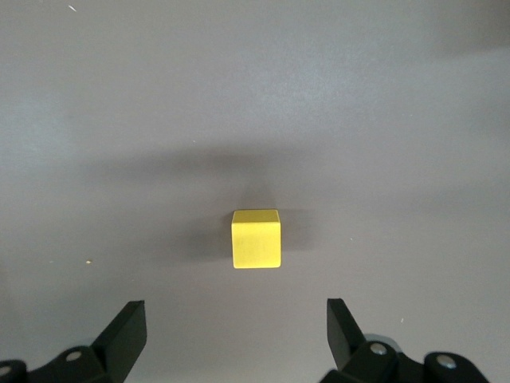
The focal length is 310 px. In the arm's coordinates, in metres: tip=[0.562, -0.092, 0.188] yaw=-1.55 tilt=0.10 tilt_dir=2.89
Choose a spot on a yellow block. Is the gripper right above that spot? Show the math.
Yellow block: at (256, 239)
Going straight down, the gripper lands at: (248, 222)
Offset right in the picture ~ 0.008 m
Offset up in the picture ~ -0.016 m
Picture right, in the arm's axes = (cos(yaw), sin(yaw)) = (cos(-1.55), sin(-1.55)) = (0.021, -1.000)
Picture up, in the arm's axes = (-sin(yaw), cos(yaw)) = (1.000, 0.021)
Move = offset right * picture right + offset up * picture up = 0.008 * (0.021, -1.000) + (-0.016) * (1.000, 0.021) = (-0.016, -0.008) m
Target = tip + move = (0.562, -0.092) + (-0.016, -0.008) = (0.546, -0.100) m
Length of the move = sqrt((-0.016)**2 + (-0.008)**2) = 0.018 m
Lined up (within 0.02 m)? 0.018 < 0.02, so yes
